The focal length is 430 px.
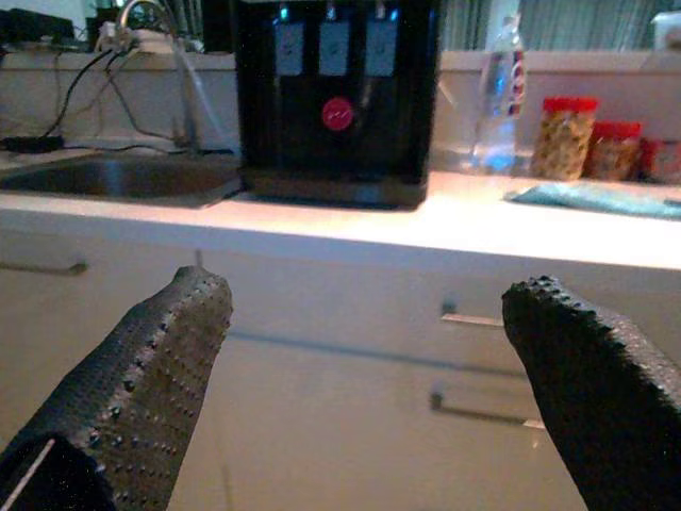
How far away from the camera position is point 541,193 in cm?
66.0

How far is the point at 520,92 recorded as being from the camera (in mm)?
821

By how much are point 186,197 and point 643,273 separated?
59.2cm

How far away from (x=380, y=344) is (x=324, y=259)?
12.9 cm

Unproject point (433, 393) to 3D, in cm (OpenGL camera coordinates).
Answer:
(11.8, -17.9, -54.0)

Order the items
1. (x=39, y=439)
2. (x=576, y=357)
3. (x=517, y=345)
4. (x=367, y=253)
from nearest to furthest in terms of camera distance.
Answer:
(x=39, y=439) < (x=576, y=357) < (x=517, y=345) < (x=367, y=253)

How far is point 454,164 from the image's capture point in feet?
2.95

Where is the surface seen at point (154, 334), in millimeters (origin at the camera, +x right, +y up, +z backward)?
(-30, -13, -69)

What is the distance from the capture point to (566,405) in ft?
0.26

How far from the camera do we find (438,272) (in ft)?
1.59

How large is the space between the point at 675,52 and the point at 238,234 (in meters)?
0.86

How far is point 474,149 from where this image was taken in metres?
0.87

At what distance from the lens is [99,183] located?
0.89 meters

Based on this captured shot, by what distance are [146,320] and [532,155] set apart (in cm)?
92.2

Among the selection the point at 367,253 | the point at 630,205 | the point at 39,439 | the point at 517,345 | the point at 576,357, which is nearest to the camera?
the point at 39,439

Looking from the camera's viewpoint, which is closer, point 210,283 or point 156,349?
point 156,349

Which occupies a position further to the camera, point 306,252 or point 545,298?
point 306,252

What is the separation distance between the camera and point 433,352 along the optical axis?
52.1 centimetres

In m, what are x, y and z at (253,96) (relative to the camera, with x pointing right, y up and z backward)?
(-0.129, 0.231, -0.633)

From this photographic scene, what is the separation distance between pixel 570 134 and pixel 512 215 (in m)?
0.31

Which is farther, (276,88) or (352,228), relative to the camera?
(276,88)

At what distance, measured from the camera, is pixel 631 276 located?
438 millimetres

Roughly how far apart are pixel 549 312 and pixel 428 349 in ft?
1.49
